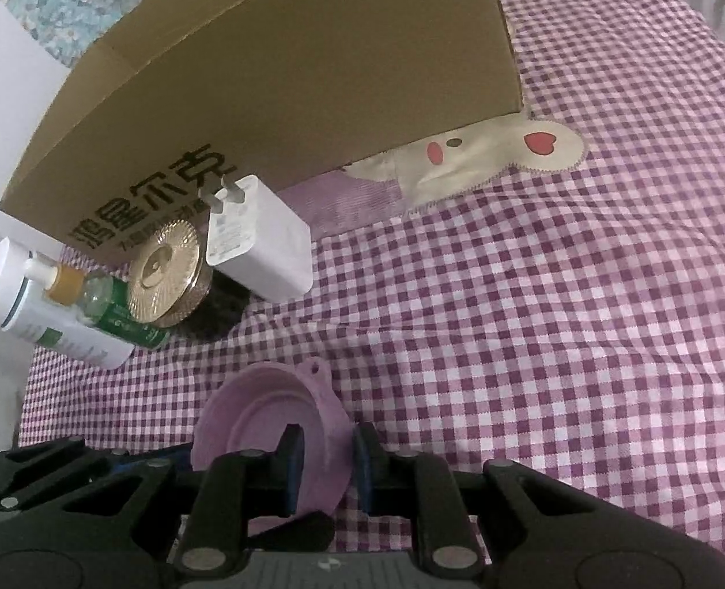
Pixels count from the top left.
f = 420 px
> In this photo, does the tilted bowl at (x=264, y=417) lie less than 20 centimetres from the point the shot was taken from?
Yes
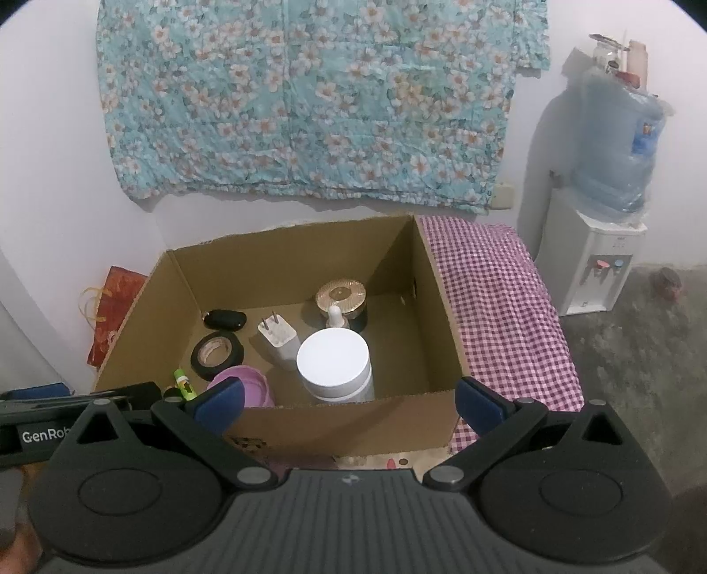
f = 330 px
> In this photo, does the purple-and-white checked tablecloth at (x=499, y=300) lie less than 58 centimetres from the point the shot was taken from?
Yes
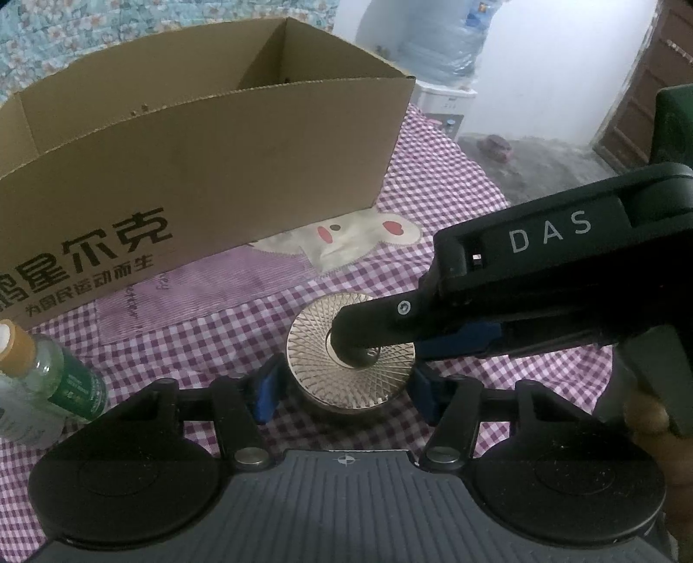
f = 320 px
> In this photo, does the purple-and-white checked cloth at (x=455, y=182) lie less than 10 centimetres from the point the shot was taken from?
No
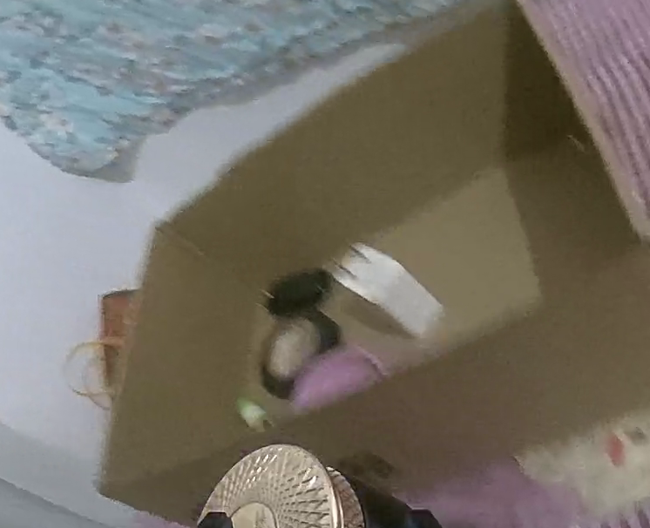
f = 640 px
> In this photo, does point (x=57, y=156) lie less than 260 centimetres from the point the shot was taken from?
Yes
